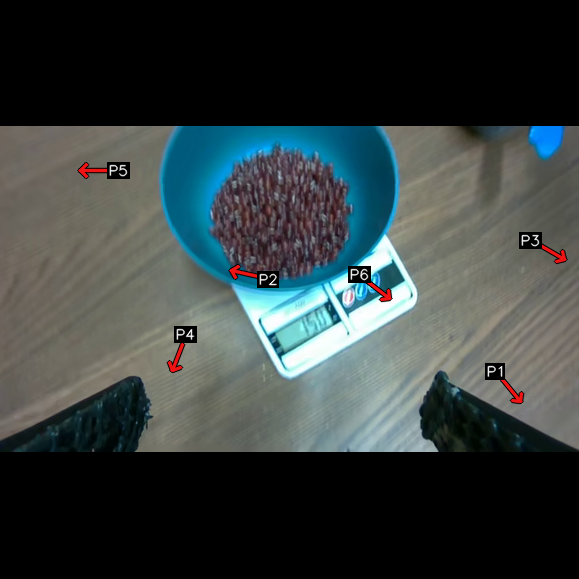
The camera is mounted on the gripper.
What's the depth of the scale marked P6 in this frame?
28.1 centimeters
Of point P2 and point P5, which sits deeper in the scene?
Point P5
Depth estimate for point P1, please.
28.2 centimeters
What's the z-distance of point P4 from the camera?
27.7 centimeters
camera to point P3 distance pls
31.0 centimeters
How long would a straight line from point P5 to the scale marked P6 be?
35.1 centimeters
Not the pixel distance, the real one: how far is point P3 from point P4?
42.0 centimeters
